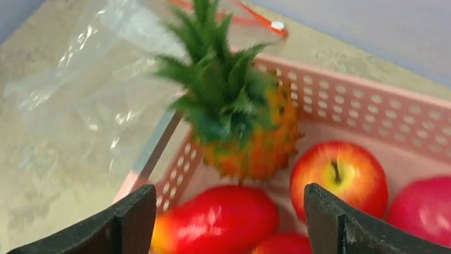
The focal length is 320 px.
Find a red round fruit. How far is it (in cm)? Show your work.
Location: (342, 167)
Edge pixels: (289, 182), (386, 177)
Apparent span = √((386 − 289)² + (182 − 177)²) = 97 px
Physical span ≈ 7.4 cm
Depth = focal length × physical span ÷ apparent span = 320 × 7.4 ÷ 97 = 24.4 cm
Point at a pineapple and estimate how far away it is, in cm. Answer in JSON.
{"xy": [241, 114], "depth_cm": 23.0}
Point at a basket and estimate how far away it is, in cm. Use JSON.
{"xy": [420, 135], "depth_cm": 27.6}
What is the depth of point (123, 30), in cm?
44.4
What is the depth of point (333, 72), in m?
0.268
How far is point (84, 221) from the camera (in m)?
0.098
